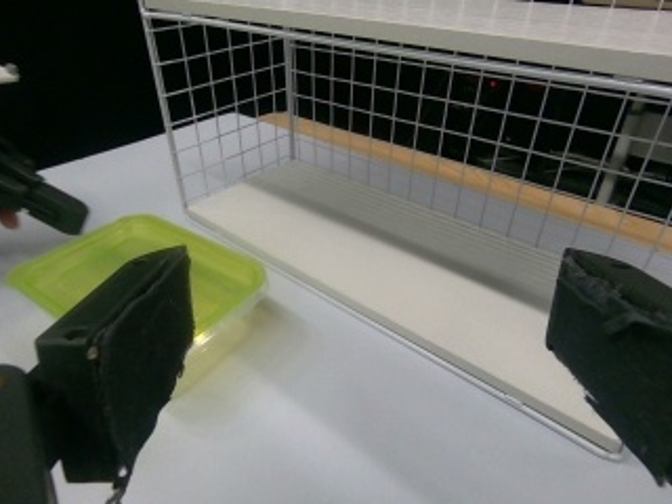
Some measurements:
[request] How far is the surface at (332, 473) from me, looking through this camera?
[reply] Roughly 24 centimeters
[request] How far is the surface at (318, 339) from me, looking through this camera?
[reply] Roughly 32 centimeters
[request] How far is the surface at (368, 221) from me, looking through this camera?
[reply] Roughly 43 centimeters
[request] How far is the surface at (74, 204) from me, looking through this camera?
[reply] Roughly 34 centimeters
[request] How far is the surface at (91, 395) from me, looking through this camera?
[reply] Roughly 6 centimeters
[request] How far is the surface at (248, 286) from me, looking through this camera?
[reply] Roughly 30 centimeters
